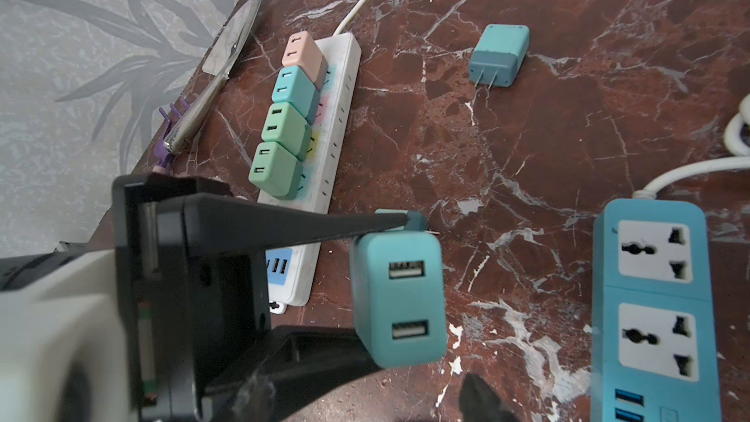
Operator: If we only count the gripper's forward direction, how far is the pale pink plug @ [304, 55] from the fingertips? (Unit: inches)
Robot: Looks like 12.0 inches.
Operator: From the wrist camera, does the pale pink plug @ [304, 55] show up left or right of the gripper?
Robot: Left for the pale pink plug @ [304, 55].
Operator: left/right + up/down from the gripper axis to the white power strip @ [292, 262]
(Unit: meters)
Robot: Shift 0.068 meters to the left and 0.091 meters down.
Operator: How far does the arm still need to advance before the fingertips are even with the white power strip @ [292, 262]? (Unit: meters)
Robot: 0.188 meters from the fingertips.
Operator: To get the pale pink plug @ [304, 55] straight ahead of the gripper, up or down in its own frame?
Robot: To aim directly at the pale pink plug @ [304, 55], the end effector must shift, in its own frame, up.
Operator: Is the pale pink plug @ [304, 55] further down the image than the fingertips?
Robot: No.
